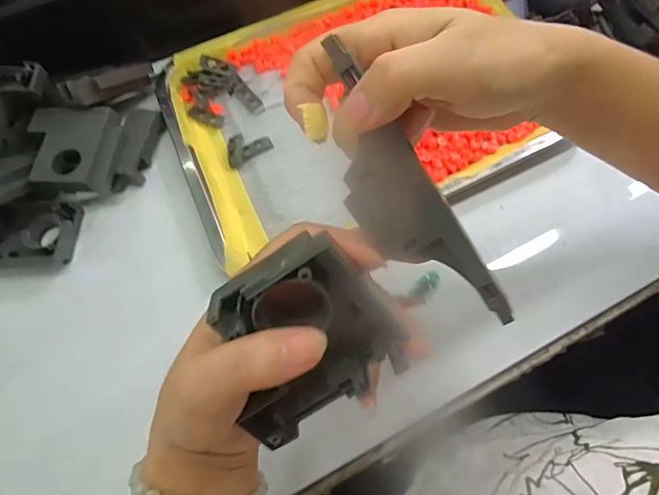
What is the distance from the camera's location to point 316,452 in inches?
13.40

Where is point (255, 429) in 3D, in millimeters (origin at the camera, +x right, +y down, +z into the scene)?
(-30, 78, 217)

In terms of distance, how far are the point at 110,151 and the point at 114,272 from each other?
10.8 cm

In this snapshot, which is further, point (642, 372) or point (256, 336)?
point (642, 372)

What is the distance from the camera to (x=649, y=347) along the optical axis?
2.577 ft

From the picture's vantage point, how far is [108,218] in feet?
1.448

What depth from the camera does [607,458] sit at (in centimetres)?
22.1

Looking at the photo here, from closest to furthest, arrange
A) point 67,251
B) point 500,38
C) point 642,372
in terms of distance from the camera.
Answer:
1. point 500,38
2. point 67,251
3. point 642,372

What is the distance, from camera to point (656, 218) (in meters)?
0.351

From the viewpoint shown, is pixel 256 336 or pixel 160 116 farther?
pixel 160 116

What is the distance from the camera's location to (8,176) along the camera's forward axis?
410 millimetres

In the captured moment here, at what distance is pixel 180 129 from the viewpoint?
443 millimetres

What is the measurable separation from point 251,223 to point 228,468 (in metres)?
0.211

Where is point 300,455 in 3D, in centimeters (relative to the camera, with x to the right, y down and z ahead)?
(-1.7, 14.0, 33.8)

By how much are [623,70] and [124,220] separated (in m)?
0.408

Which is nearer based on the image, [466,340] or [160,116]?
[466,340]

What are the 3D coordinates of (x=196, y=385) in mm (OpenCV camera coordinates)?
(-48, 51, 189)

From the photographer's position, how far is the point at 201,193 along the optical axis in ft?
1.354

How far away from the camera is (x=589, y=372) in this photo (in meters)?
0.852

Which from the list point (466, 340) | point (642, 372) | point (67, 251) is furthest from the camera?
point (642, 372)

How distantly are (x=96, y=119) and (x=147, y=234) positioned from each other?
0.109 meters

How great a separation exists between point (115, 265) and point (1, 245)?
8.8 cm

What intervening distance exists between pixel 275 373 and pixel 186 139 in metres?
0.322
